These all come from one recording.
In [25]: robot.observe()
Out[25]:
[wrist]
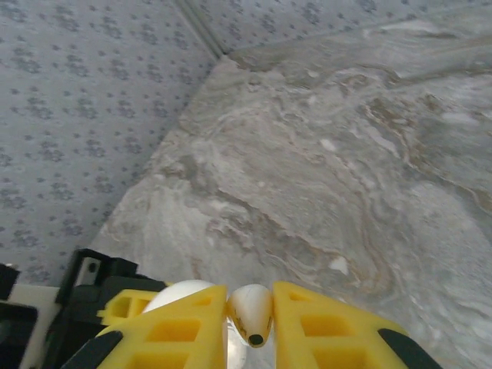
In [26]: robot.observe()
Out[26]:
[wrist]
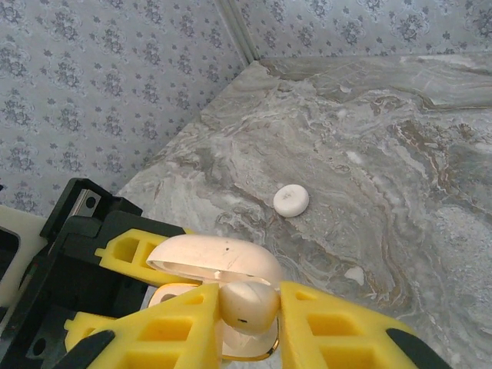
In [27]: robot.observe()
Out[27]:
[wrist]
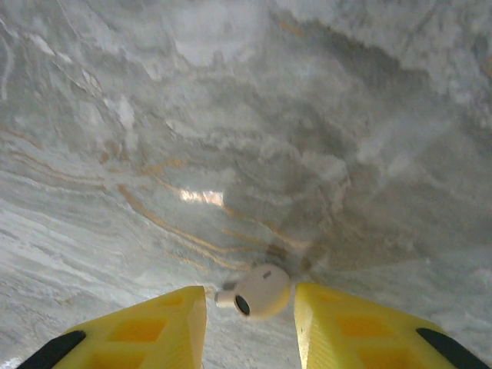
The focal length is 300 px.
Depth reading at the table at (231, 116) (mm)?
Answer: 80 mm
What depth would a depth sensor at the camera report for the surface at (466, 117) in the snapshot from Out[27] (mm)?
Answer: 64 mm
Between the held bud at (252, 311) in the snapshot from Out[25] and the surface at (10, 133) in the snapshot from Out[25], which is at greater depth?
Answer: the surface at (10, 133) in the snapshot from Out[25]
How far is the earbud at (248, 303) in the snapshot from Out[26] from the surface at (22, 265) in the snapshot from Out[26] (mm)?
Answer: 114 mm
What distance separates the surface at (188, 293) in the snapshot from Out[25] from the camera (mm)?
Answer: 134 mm
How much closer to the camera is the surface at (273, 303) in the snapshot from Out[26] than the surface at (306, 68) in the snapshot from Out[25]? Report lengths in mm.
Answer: 480 mm
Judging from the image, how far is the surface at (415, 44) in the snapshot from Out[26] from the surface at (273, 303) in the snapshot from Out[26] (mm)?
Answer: 619 mm
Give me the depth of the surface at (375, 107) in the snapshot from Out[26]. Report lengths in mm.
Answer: 482 mm
